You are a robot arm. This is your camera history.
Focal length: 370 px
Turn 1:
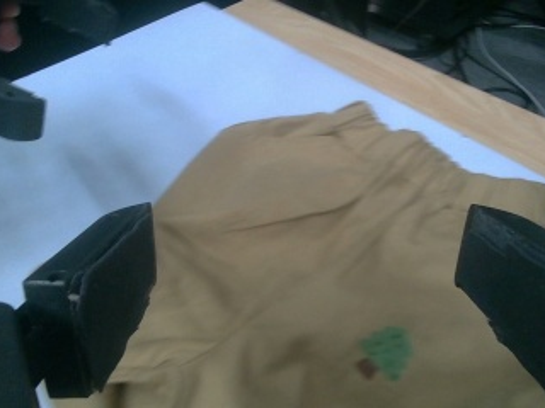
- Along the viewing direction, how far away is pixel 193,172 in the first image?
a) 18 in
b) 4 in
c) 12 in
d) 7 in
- c)
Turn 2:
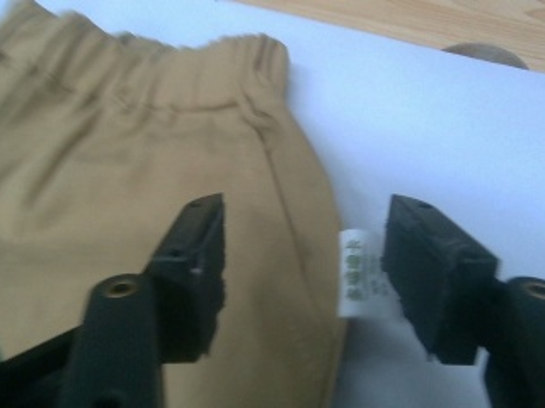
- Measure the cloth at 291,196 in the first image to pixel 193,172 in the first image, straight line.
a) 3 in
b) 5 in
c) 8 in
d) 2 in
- a)
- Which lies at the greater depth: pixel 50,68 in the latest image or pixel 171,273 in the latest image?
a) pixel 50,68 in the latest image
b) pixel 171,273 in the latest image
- a)
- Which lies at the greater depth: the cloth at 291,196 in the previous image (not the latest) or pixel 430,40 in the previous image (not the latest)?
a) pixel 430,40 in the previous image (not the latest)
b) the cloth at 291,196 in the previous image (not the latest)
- a)
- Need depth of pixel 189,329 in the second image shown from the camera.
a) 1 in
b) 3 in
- b)
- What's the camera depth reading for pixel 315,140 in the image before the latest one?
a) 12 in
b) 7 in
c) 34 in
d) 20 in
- a)
